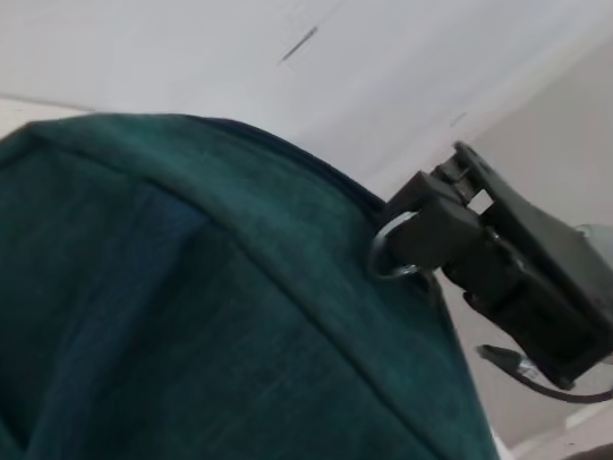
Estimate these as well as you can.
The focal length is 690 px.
The z-distance from the camera to the point at (579, 108) is 153.9 centimetres.
The image puts the point at (462, 125) at a depth of 139.4 centimetres.
Seen from the camera, the point at (604, 171) lies at a depth of 152.9 centimetres.
Measured point to point, the point at (468, 40) and the point at (462, 125) are 48.3 centimetres apart.
The camera is separated from the point at (491, 74) by 115.3 centimetres.
The point at (468, 40) and the point at (86, 51) differ in depth, and the closer of them is the point at (86, 51).
The depth of the point at (8, 100) is 47.3 centimetres.
